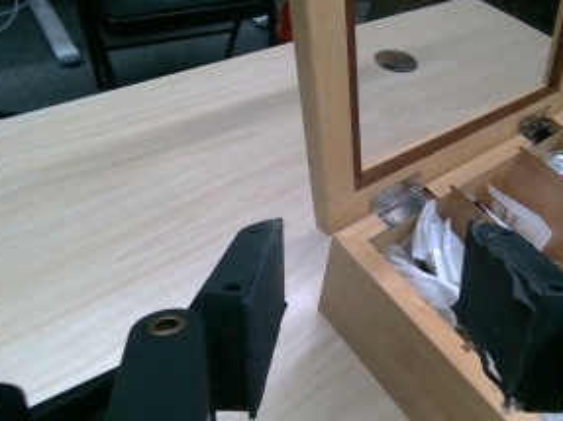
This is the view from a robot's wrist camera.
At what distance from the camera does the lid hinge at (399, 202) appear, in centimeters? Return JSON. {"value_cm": 23.1}
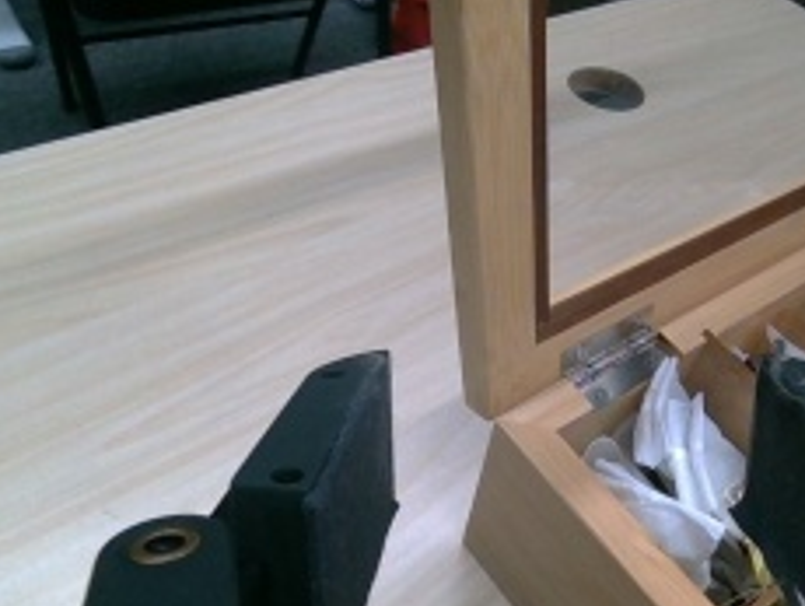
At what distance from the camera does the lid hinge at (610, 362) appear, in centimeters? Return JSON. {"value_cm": 23.1}
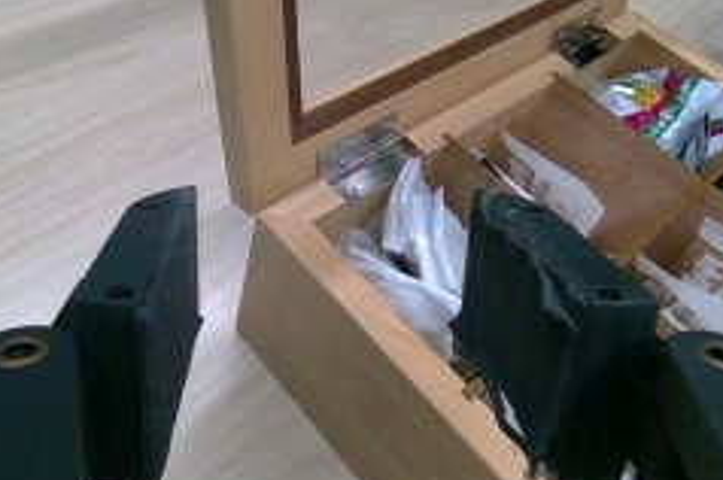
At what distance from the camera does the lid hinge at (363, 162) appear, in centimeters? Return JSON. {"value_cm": 22.5}
